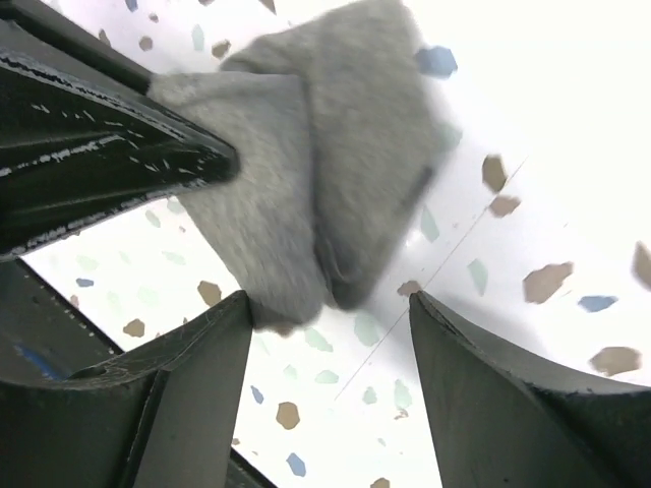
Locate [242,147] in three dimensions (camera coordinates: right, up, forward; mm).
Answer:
(-29, 33, 129)

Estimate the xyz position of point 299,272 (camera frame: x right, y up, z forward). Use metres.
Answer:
(-0.012, -0.008, 0.137)

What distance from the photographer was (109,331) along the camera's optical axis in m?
0.26

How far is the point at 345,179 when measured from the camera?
6.42 inches

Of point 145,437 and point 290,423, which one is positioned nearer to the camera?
point 145,437

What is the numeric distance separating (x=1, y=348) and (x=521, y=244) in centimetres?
36.4

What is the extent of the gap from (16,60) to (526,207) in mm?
156

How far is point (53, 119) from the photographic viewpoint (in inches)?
3.88

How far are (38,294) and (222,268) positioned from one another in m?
0.16

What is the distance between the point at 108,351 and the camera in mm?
259

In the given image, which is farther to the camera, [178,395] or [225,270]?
[225,270]

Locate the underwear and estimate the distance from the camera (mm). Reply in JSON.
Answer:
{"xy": [336, 173], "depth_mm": 163}

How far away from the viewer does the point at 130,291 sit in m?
0.24

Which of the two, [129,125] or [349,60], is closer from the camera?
[129,125]

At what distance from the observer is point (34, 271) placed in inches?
10.67

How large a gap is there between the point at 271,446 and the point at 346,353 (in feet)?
0.28

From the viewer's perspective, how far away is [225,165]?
12.8 centimetres

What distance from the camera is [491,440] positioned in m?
0.07
